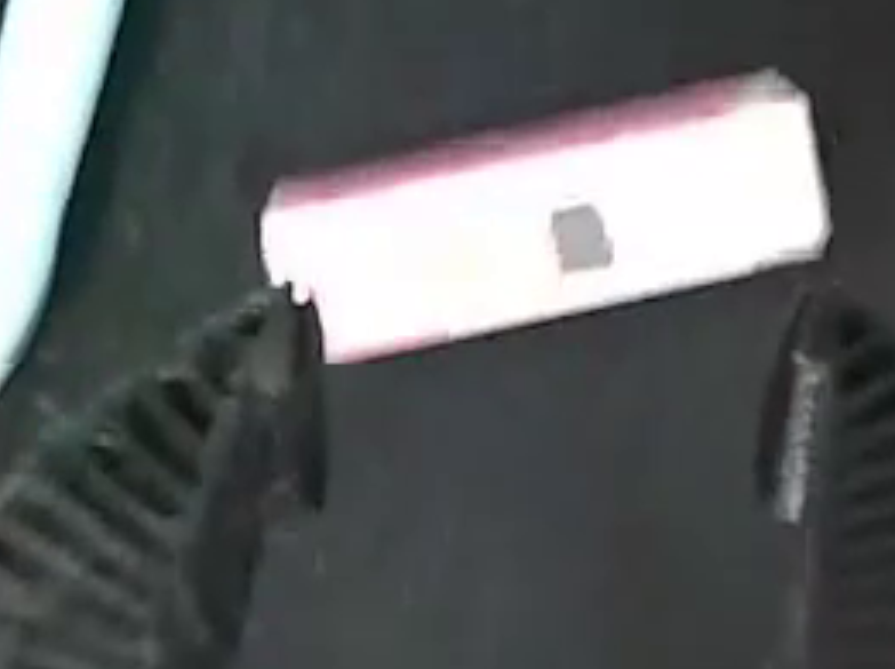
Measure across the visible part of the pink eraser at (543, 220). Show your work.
Actual span ≈ 2.0 cm
Opposite edges: (524, 133), (564, 317)
Span in the image = √((564 - 524)² + (317 - 133)²) = 188 px
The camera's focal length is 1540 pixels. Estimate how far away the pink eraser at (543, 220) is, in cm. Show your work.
Depth = focal length × actual span / span in the image = 1540 × 2.0 / 188 = 16.4 cm
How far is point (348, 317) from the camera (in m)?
0.159
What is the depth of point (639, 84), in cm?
17.2
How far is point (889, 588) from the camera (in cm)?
9.4
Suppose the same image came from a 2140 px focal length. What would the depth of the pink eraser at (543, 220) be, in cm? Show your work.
Depth = focal length × actual span / span in the image = 2140 × 2.0 / 188 = 22.8 cm
